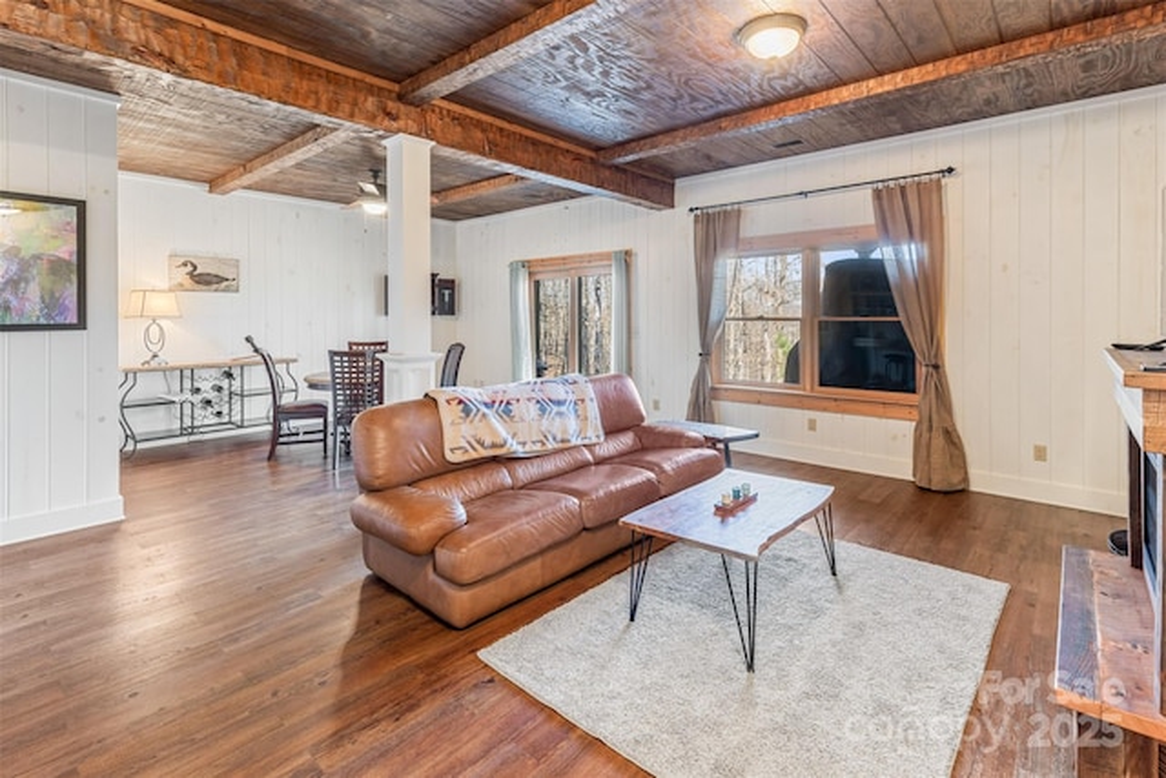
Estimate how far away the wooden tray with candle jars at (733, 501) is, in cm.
264.1
